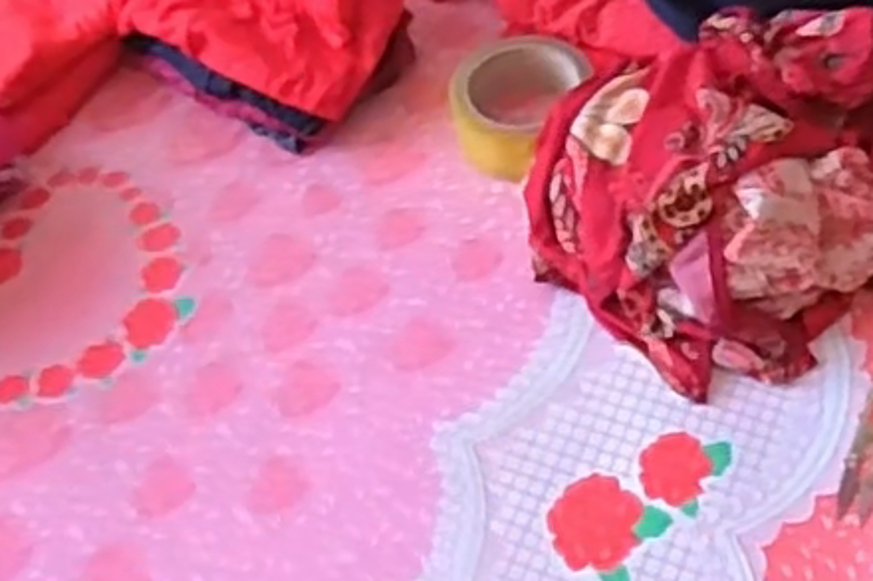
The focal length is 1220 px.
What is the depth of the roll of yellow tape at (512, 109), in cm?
85.4
